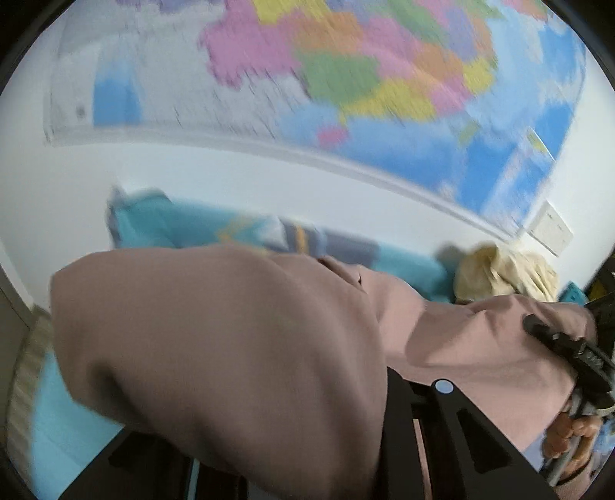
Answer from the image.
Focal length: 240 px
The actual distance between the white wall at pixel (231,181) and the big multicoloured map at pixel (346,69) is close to 200 mm.
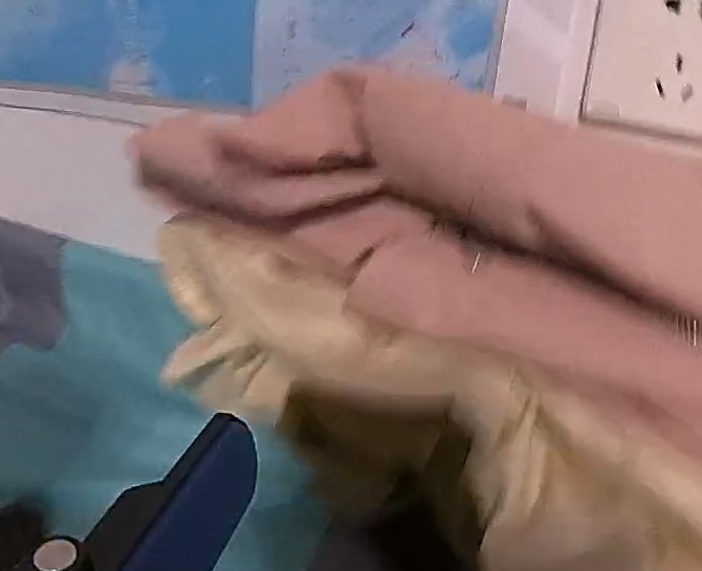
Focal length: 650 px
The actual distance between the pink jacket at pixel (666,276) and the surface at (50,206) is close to 415 mm.
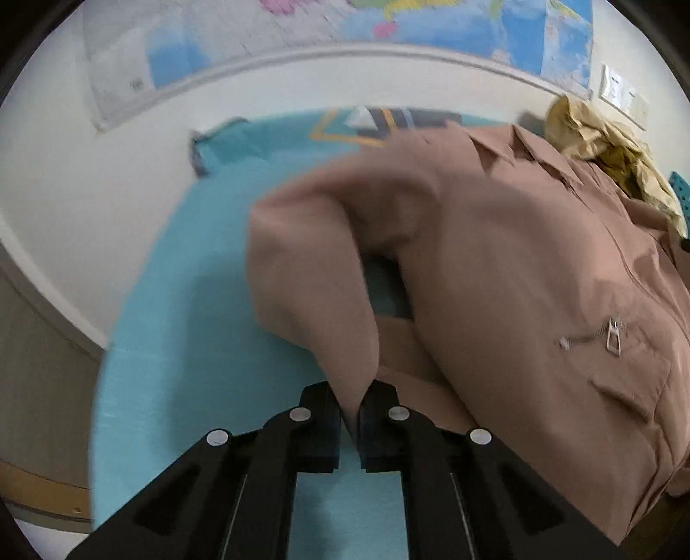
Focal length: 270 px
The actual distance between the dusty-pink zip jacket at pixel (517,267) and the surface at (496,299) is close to 25 mm.
